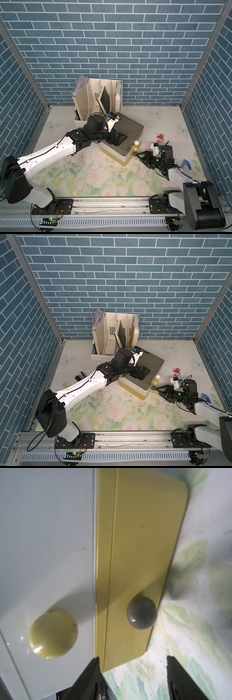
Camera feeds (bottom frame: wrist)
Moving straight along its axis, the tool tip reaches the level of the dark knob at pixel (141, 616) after 0.029 m.
